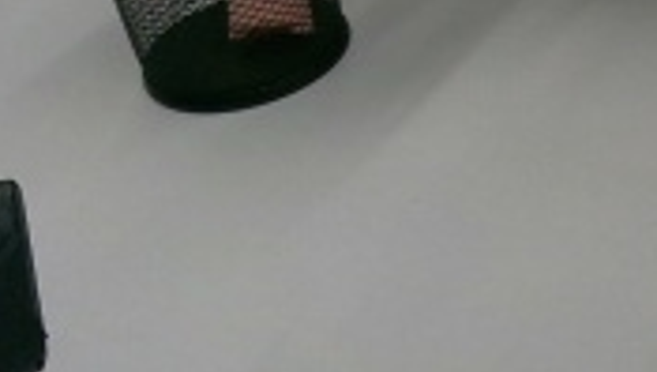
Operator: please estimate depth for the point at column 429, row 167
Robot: The camera is 251 millimeters from the point at column 429, row 167.
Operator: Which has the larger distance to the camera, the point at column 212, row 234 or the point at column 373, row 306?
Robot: The point at column 212, row 234, it's more distant.
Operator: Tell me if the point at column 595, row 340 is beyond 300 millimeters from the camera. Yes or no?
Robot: No
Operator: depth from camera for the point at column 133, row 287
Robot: 232 millimeters or so.
